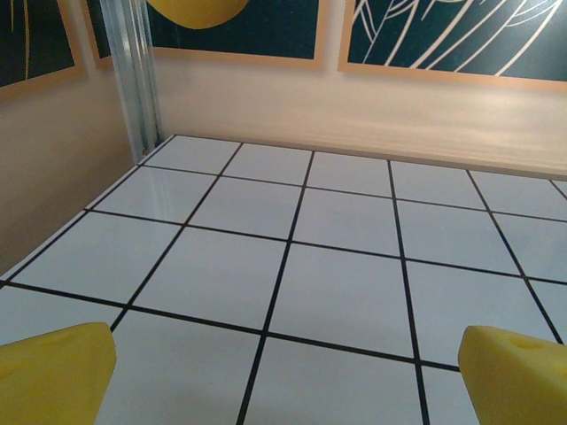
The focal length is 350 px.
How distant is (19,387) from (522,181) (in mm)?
508

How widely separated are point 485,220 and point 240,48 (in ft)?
1.147

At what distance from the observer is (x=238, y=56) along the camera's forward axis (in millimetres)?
447

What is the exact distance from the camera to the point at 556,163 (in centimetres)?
43.5

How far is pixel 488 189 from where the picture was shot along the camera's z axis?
1.340ft

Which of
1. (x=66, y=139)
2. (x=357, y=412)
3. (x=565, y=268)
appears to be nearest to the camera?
(x=357, y=412)

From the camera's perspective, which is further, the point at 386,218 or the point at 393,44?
the point at 393,44

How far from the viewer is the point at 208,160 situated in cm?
44.0

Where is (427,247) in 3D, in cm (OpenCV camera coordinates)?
(13.1, 3.0, 31.5)

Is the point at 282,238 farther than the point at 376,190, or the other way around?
the point at 376,190

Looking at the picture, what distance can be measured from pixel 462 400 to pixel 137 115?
47.7 centimetres

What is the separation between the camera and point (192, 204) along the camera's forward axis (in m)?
0.357

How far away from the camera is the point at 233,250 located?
0.990ft

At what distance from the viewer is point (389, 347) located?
22.8 centimetres

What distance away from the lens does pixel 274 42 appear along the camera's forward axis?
1.416 feet

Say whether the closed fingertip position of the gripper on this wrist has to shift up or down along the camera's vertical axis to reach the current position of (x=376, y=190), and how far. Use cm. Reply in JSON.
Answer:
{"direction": "up", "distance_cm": 6.1}

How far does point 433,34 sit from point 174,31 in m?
0.316

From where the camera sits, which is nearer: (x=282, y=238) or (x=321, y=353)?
(x=321, y=353)

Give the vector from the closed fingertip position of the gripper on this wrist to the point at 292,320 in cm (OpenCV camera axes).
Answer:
(0.6, 3.9, 15.0)

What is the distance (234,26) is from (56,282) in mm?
349

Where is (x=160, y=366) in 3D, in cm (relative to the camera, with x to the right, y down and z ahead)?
(-7.3, 9.2, 21.1)

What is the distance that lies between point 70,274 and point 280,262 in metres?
0.165

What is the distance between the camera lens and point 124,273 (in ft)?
0.897

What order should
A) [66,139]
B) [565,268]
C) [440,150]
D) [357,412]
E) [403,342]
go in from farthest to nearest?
[440,150] > [66,139] > [565,268] > [403,342] > [357,412]

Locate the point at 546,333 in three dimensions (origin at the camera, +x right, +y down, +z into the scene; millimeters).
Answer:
(185, 83, 242)

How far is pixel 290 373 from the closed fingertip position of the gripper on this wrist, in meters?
0.132

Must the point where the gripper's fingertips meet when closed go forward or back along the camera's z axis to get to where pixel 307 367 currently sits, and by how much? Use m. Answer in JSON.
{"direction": "forward", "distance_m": 0.121}
